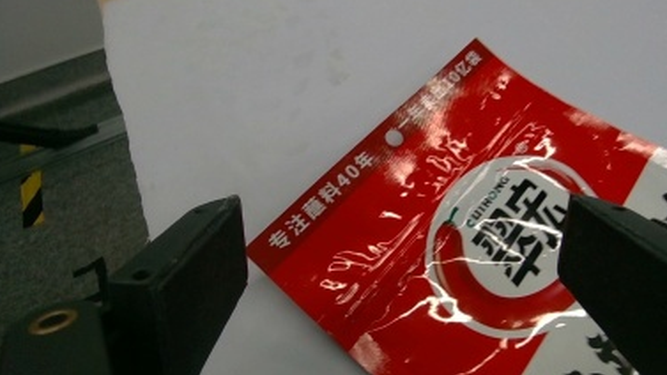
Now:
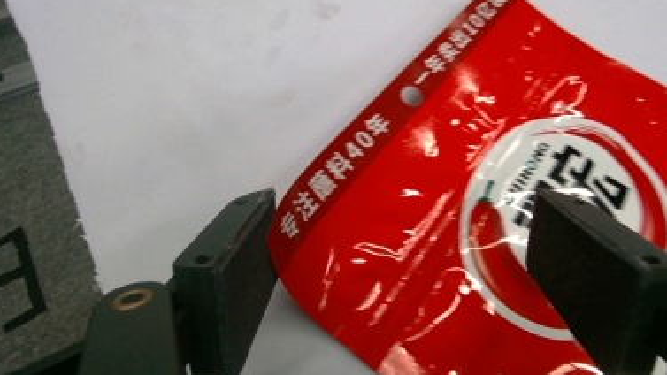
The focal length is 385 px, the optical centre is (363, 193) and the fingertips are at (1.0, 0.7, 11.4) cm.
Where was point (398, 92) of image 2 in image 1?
[383, 134]
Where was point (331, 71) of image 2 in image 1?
[336, 124]
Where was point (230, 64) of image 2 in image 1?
[262, 123]
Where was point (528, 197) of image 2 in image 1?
[485, 222]
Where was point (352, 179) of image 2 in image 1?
[340, 203]
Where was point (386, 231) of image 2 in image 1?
[364, 245]
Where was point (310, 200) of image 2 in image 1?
[302, 220]
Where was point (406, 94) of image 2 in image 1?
[389, 136]
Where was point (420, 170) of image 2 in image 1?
[396, 197]
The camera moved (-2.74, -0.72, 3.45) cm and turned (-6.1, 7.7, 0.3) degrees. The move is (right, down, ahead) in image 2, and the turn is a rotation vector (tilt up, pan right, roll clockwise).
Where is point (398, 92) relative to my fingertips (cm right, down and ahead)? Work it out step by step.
In image 1: (383, 134)
Lens distortion: small
Corrected for the turn = (383, 134) rotated by (6.1, -7.7, -0.3) degrees = (331, 91)
Shift in x = 331 − 398 = -67 px
Pixels from centre = 331 − 363 = -32 px
Depth = (focal length × move right − pixels from centre × move ahead) ÷ shift = (385 × (-2.74) − (-32) × 3.45) ÷ (-67) = (-1054.9 − (-110.4)) ÷ (-67) = -944.5 ÷ (-67) = 14.1 cm
Right of the camera = (x − centre x) × depth ÷ focal length = (398 − 363) × 14.1 ÷ 385 = 1.3 cm
Down from the camera = (y − centre y) × depth ÷ focal length = (92 − 193) × 14.1 ÷ 385 = -3.7 cm
From the fingertips = (right, down, depth) − fingertips = (1.3, -3.7, 14.1) − (1.0, 0.7, 11.4) = (0.3, -4.4, 2.7) cm
Between the fingers? no
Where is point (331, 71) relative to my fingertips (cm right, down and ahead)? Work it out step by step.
In image 1: (336, 124)
Lens distortion: small
Corrected for the turn = (336, 124) rotated by (6.1, -7.7, -0.3) degrees = (281, 79)
Shift in x = 281 − 331 = -50 px
Pixels from centre = 281 − 363 = -82 px
Depth = (focal length × move right − pixels from centre × move ahead) ÷ shift = (385 × (-2.74) − (-82) × 3.45) ÷ (-50) = (-1054.9 − (-282.9)) ÷ (-50) = -772 ÷ (-50) = 15.4 cm
Right of the camera = (x − centre x) × depth ÷ focal length = (331 − 363) × 15.4 ÷ 385 = -1.3 cm
Down from the camera = (y − centre y) × depth ÷ focal length = (71 − 193) × 15.4 ÷ 385 = -4.9 cm
From the fingertips = (right, down, depth) − fingertips = (-1.3, -4.9, 15.4) − (1.0, 0.7, 11.4) = (-2.3, -5.6, 4.0) cm
Between the fingers? no
